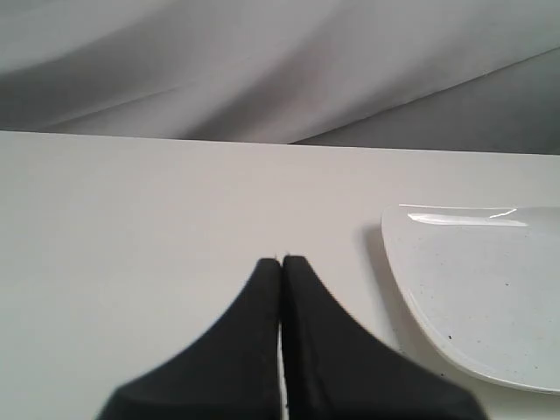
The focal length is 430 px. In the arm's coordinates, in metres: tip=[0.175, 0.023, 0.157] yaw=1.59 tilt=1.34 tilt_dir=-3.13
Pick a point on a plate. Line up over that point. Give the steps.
Plate: at (420, 289)
Going straight down, the gripper lands: below the image
Error right in the image ≈ 0.133 m
Error up in the image ≈ 0.192 m
Image right, in the arm's axes = (cos(yaw), sin(yaw)) = (cos(1.59), sin(1.59)) = (-0.019, 1.000)
Image up, in the arm's axes = (-sin(yaw), cos(yaw)) = (-1.000, -0.019)
Move = error right × image right + error up × image up = 0.133 × (-0.019, 1.000) + 0.192 × (-1.000, -0.019) = (-0.195, 0.129) m
Goal = tip + move = (0.175, 0.023) + (-0.195, 0.129) = (-0.020, 0.152) m
Length of the move = √((-0.195)² + 0.129²) = 0.234 m
Lined up before the move (within 0.02 m)? 0.234 ≥ 0.02, so no
